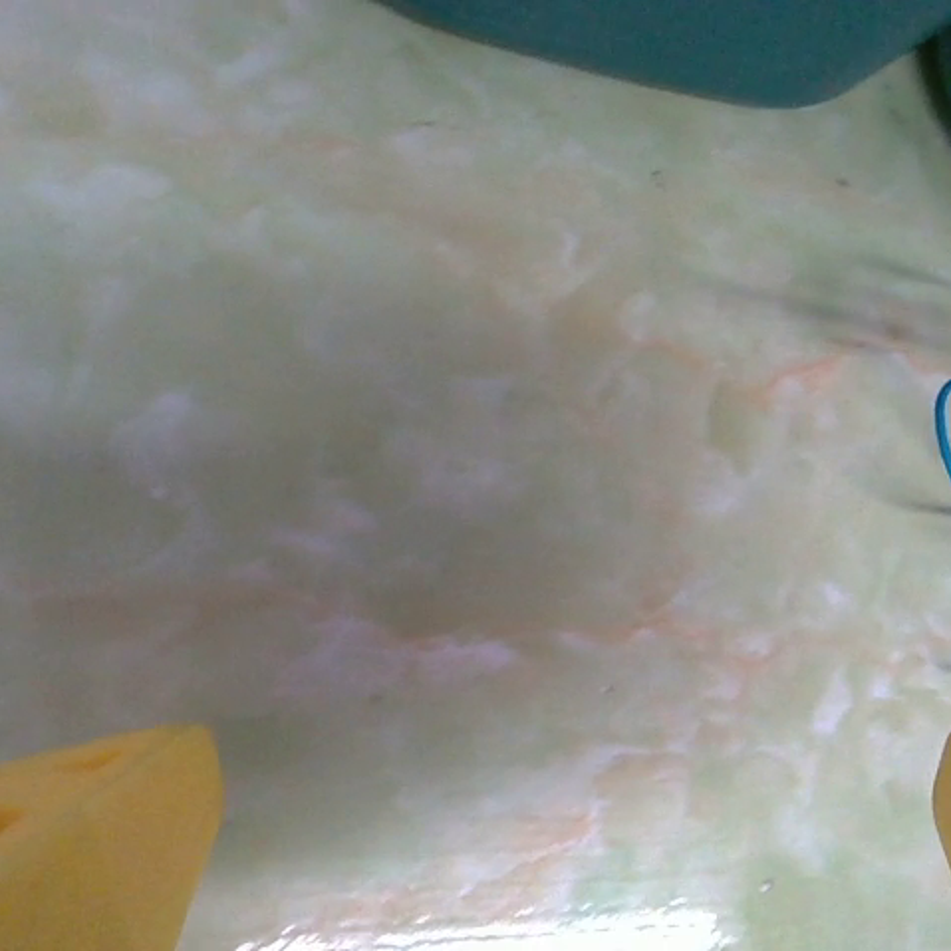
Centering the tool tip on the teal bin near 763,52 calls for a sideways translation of 3.4 cm to the right.
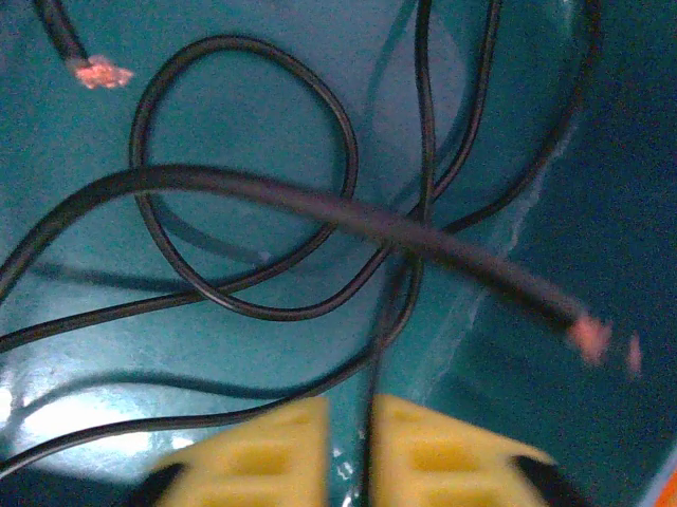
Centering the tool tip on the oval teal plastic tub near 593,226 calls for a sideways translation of 6.8 cm to the right.
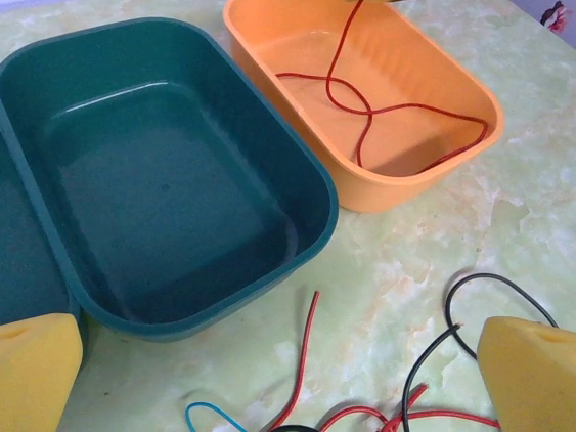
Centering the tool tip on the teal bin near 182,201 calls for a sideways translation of 7.5 cm to the left.
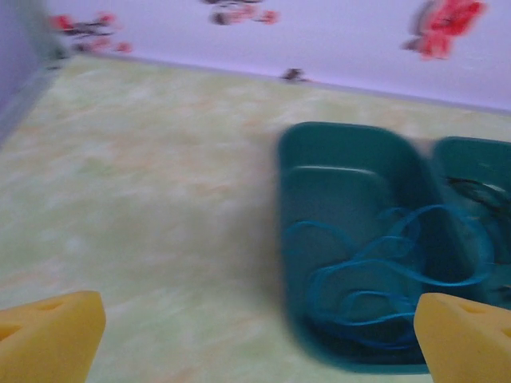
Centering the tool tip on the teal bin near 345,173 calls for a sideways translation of 10.4 cm to the right.
